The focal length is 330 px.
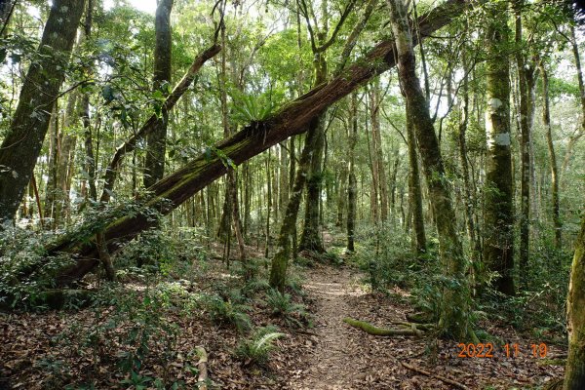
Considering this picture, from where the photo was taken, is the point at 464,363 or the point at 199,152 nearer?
the point at 199,152

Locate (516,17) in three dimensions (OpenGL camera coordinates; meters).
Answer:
(5.07, 4.03, -7.52)

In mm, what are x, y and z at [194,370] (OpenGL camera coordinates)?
(-1171, -2091, -3969)

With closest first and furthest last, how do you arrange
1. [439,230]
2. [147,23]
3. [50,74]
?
1. [50,74]
2. [439,230]
3. [147,23]

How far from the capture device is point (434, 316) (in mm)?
6297

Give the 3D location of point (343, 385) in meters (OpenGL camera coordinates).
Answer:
(0.75, -2.80, -4.88)

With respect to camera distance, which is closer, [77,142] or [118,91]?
[118,91]

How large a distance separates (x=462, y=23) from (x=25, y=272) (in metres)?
9.10

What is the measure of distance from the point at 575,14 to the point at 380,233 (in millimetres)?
9252

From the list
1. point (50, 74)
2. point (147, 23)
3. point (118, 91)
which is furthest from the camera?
point (147, 23)

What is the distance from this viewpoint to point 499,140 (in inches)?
310

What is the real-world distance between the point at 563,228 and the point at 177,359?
327 inches

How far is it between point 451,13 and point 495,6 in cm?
142

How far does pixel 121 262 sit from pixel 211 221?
1556cm

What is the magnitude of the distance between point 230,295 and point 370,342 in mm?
3064

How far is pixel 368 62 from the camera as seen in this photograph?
818 centimetres

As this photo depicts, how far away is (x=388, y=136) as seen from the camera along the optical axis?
29.9 meters

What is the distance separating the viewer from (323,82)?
8883 mm

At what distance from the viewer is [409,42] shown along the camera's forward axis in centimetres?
576

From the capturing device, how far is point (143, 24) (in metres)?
12.6

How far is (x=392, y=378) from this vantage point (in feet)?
15.6

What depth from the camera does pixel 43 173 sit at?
21844 mm

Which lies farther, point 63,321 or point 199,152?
point 63,321
